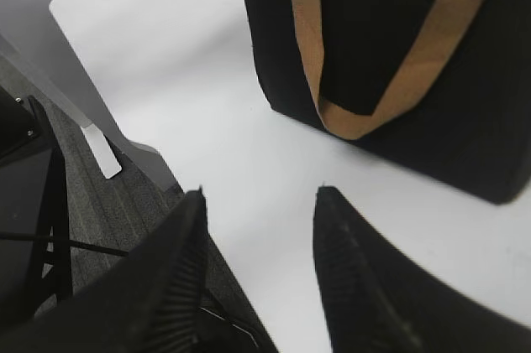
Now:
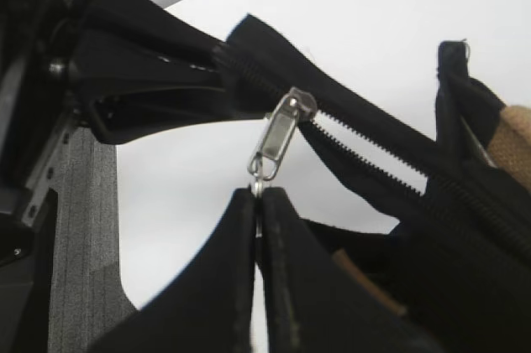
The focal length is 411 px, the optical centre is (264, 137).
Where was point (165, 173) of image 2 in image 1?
[144, 70]
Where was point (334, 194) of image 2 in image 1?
hidden
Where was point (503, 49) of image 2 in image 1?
out of view
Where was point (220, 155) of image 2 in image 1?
[184, 47]
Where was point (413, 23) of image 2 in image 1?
out of view
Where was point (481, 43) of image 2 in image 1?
out of view
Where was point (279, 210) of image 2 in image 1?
on the gripper
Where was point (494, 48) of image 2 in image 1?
out of view
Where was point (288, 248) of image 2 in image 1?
on the gripper
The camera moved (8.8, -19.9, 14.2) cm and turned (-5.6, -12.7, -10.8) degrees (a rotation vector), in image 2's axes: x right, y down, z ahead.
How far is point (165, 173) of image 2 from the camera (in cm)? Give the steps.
Same point in image 1: (144, 70)
Lens distortion: small
With the camera's turn undone = (144, 70) rotated by (5.6, 12.7, 10.8) degrees = (254, 18)
Shift in y = 18 − 173 = -155 px
Pixels from centre = 18 − 137 = -119 px
Depth = (focal length × move down − pixels from centre × move ahead) / shift = (411 × (-19.9) − (-119) × 14.2) / (-155) = (-8178.9 − (-1689.8)) / (-155) = -6489.1 / (-155) = 41.9 cm
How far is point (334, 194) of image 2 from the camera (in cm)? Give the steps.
Same point in image 1: hidden, so can't triangulate
Estimated depth ≈ 33.2 cm
